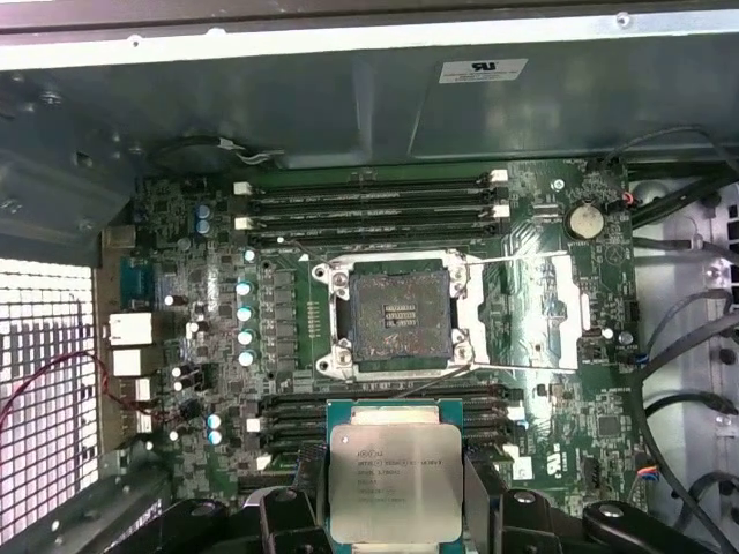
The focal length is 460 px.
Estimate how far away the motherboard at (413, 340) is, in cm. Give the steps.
True size: about 28.1 cm
Opposite edges: (167, 347), (635, 335)
Size in the image = sqrt((635 - 167)^2 + (347 - 335)^2) = 468 px
Depth = focal length * true size / size in the image = 460 * 28.1 / 468 = 27.6 cm
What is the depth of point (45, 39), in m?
0.129
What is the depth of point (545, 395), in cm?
27.2
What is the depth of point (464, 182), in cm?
27.3
